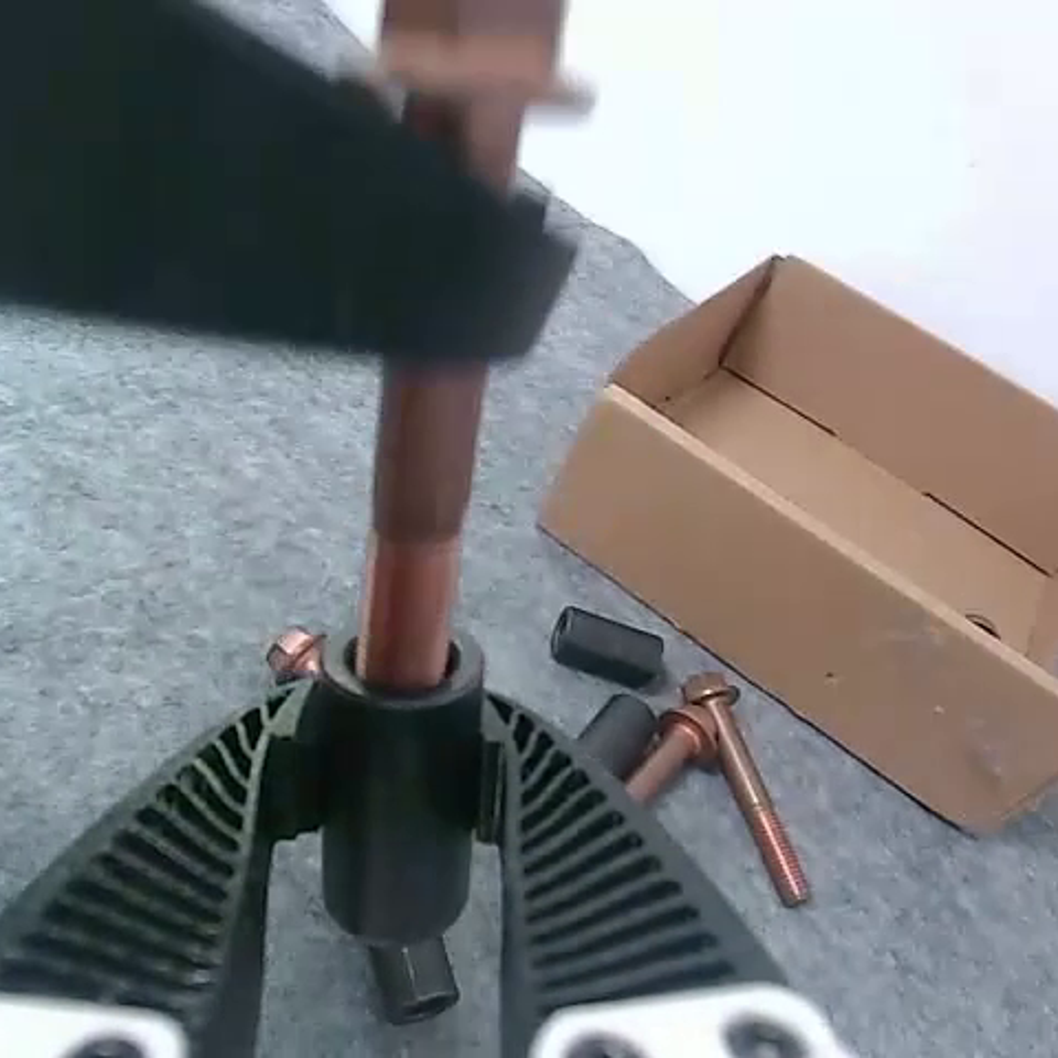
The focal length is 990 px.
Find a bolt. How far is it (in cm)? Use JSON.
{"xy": [708, 688], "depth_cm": 32.6}
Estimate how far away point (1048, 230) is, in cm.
42.7
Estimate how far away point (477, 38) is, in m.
0.082
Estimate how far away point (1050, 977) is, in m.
0.307
